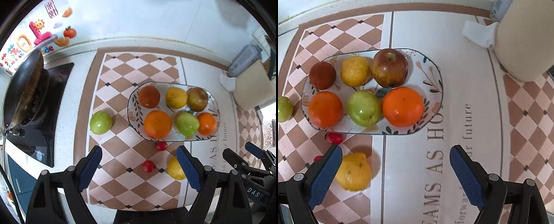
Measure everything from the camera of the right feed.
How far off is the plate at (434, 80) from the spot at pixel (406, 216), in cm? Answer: 25.3
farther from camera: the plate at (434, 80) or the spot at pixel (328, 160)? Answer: plate at (434, 80)
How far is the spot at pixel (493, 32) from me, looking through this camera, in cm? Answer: 26.3
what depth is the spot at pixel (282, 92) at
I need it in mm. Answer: 267
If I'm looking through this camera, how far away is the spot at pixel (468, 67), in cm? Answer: 28.4
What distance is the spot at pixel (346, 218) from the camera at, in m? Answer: 0.214
